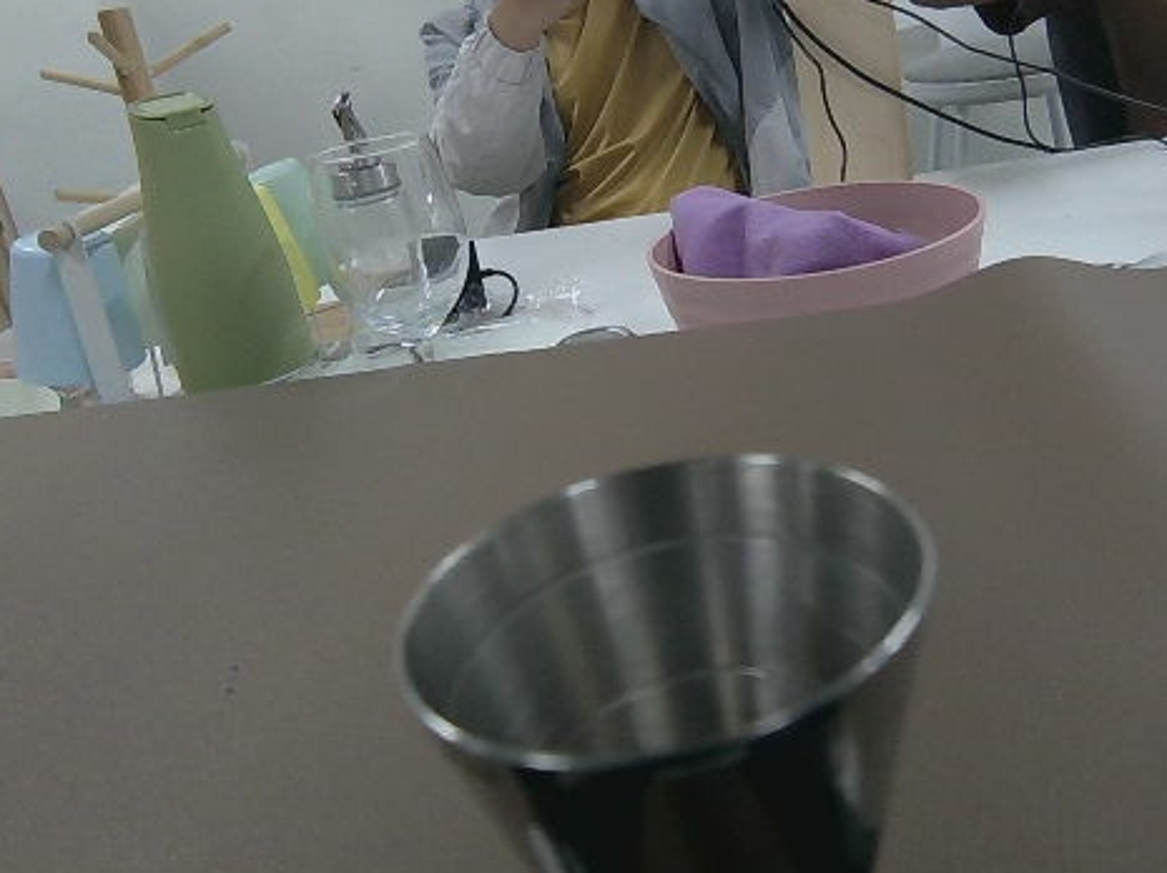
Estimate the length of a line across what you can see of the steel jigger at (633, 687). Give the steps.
Real size ≈ 4.2 cm
Opposite edges: (407, 687), (909, 687)
Size in the image = 909 - 407 = 502 px
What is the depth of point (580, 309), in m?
0.923
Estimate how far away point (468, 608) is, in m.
0.113
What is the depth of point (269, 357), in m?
0.621
